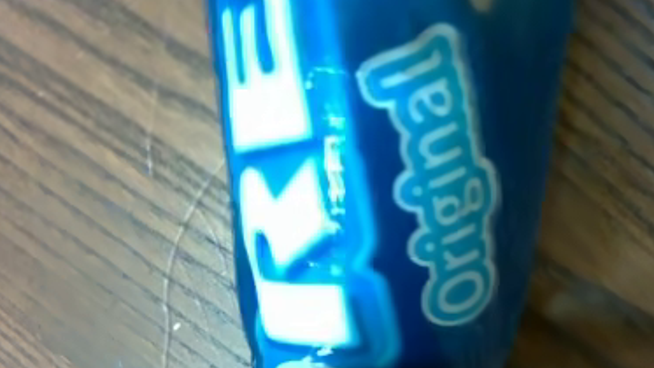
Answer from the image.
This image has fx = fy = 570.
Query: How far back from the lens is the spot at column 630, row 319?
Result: The spot at column 630, row 319 sits about 89 millimeters away.
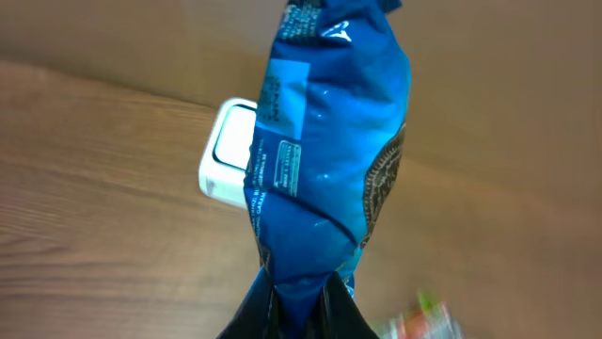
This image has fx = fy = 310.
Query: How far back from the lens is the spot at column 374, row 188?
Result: The spot at column 374, row 188 sits about 82 millimeters away.
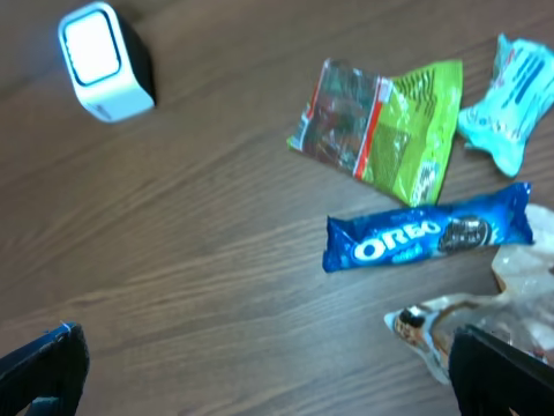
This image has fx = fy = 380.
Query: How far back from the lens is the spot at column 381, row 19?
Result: The spot at column 381, row 19 sits about 441 millimeters away.
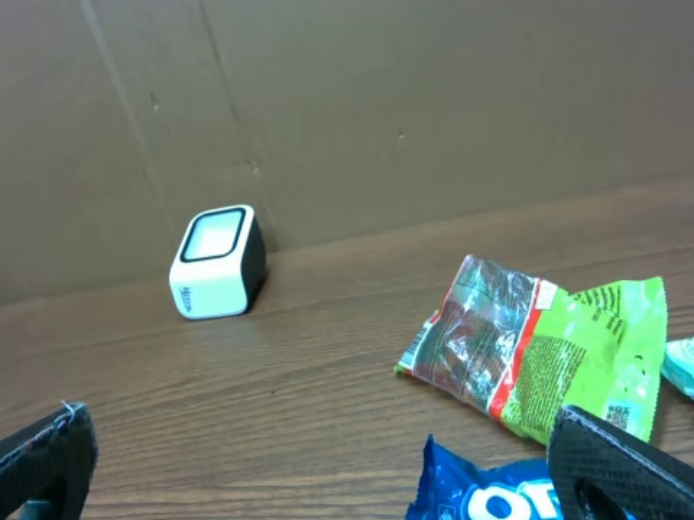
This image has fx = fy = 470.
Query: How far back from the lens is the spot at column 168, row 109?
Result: The spot at column 168, row 109 sits about 583 millimeters away.
